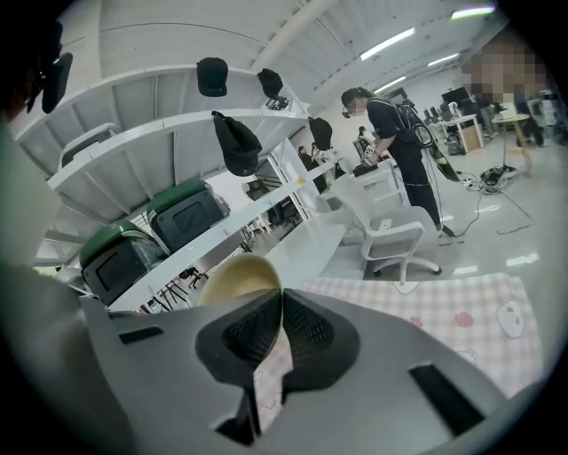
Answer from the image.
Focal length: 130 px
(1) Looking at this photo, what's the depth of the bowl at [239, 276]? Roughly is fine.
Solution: 14 cm
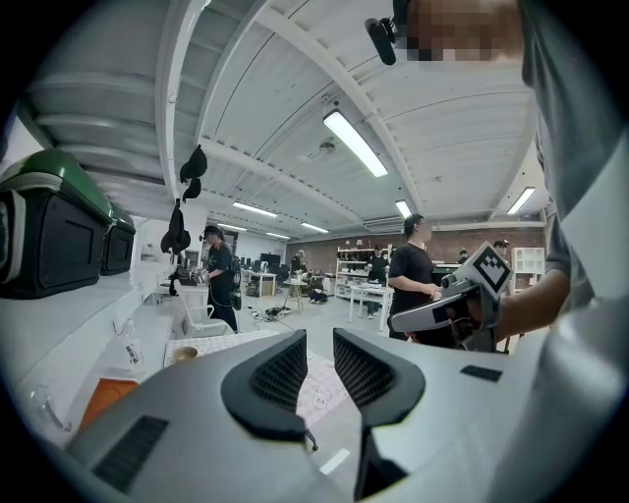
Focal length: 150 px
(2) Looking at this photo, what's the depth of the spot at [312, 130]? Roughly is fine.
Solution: 165 cm
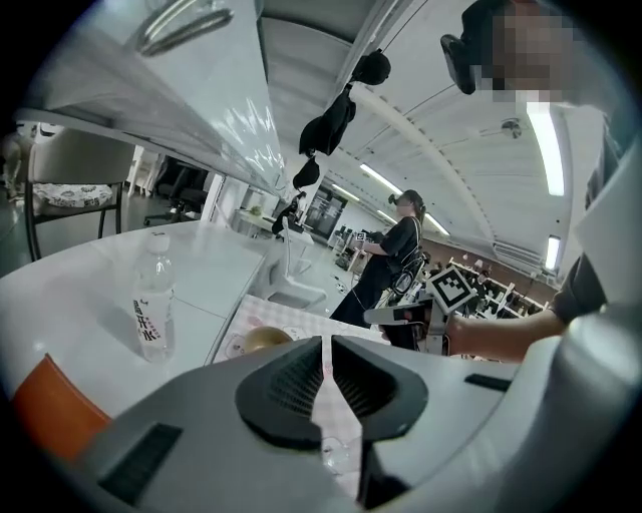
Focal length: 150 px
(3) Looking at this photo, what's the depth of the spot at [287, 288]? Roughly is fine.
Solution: 93 cm
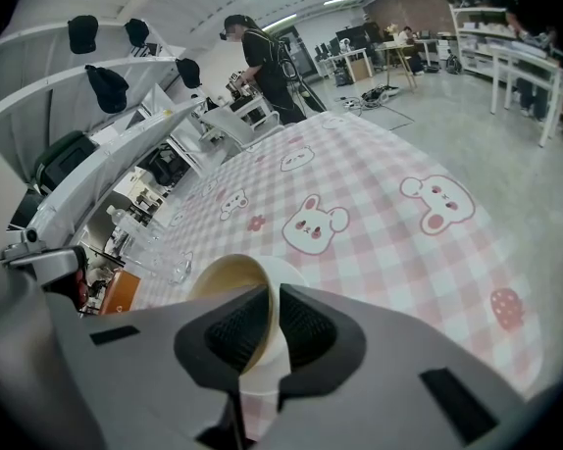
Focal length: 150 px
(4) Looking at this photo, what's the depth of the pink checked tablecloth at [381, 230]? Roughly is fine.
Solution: 14 cm
